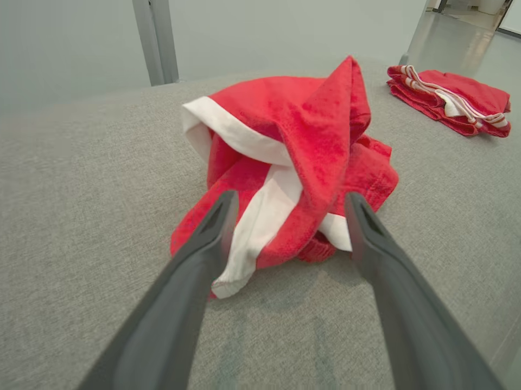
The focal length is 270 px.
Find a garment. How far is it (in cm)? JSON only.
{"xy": [273, 130], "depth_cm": 14.3}
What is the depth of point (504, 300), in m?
0.21
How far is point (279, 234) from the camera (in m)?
0.14
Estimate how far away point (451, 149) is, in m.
0.34
